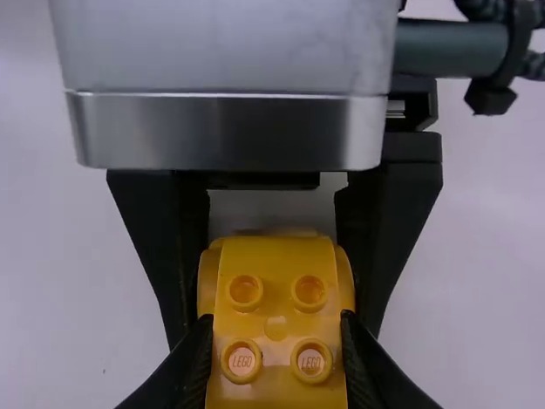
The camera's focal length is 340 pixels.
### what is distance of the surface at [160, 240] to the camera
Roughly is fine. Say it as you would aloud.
one hundred three millimetres

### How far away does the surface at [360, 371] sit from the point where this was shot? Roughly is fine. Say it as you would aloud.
sixty-four millimetres

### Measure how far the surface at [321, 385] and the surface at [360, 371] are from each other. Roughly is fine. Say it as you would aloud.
twenty millimetres

